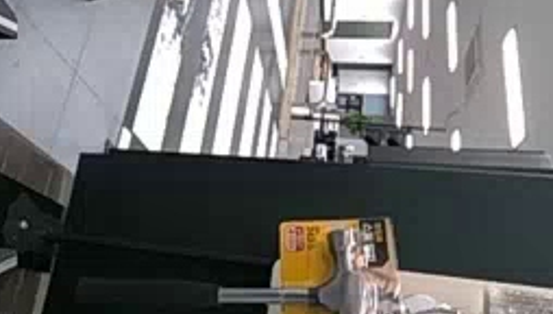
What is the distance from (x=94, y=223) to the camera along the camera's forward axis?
1.601ft

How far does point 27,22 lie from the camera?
149.4cm

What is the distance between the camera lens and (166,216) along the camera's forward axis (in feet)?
1.602

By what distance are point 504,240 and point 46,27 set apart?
1636mm

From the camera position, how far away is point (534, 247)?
450 millimetres

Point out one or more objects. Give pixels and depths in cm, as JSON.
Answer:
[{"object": "hammer", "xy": [351, 297], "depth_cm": 34.6}]

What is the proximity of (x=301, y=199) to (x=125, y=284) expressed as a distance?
19.4cm

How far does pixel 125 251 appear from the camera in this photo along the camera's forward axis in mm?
474

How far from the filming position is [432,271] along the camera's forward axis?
0.448 metres

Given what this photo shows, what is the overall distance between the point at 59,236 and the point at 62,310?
7.4 cm

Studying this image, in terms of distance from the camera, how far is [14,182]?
429mm

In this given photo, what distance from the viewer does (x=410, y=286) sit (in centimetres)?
41.0

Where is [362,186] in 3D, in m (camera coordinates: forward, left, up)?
(0.486, -0.084, -0.029)

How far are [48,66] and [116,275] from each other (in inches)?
55.67

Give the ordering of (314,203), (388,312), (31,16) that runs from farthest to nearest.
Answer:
(31,16)
(314,203)
(388,312)

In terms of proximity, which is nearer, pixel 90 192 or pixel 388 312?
pixel 388 312

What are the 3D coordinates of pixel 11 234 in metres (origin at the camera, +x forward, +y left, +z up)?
(0.410, 0.245, -0.072)

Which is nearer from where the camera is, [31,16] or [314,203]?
[314,203]
